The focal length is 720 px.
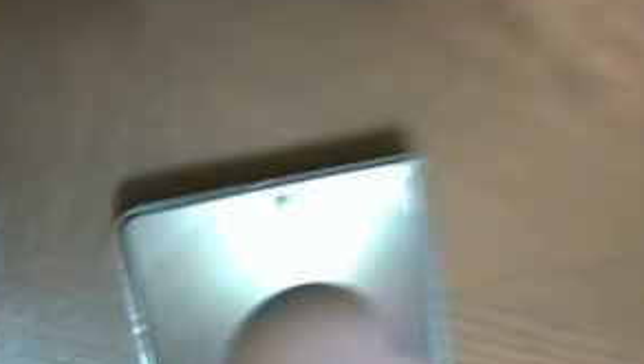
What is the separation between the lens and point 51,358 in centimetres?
18.5

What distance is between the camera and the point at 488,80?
217 mm

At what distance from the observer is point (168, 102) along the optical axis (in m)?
0.19

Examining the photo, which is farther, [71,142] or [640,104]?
[640,104]

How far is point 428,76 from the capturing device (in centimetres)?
21.0

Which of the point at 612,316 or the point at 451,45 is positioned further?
the point at 612,316

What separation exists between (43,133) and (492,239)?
5.11 inches

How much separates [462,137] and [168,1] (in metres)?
0.09

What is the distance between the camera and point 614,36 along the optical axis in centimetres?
23.2

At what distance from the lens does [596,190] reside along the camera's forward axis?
0.784ft

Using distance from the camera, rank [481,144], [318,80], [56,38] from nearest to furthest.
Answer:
[56,38] → [318,80] → [481,144]

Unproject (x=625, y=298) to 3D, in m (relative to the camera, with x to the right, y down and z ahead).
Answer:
(0.112, 0.044, 0.251)

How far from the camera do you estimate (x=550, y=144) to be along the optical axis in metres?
0.23

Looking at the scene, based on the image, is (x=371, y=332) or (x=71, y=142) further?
(x=371, y=332)

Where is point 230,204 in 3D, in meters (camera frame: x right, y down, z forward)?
(-0.021, 0.005, 0.185)

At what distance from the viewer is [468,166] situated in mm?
219

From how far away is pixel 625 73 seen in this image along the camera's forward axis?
237 millimetres

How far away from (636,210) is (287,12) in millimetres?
145

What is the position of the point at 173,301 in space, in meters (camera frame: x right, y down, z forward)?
(-0.035, 0.029, 0.187)

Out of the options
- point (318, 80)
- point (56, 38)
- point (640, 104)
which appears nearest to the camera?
point (56, 38)

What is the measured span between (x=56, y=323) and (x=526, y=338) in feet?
0.47

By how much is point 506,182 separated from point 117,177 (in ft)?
0.37

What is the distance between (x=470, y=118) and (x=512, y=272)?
0.178 feet
